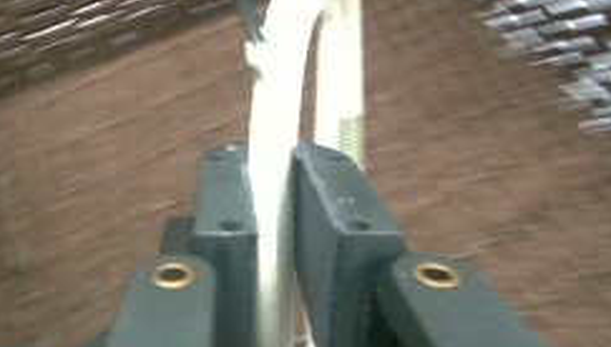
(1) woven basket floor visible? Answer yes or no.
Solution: yes
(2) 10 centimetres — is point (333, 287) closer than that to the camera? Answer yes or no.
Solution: yes
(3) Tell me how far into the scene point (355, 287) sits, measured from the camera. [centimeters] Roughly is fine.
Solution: 8 centimetres
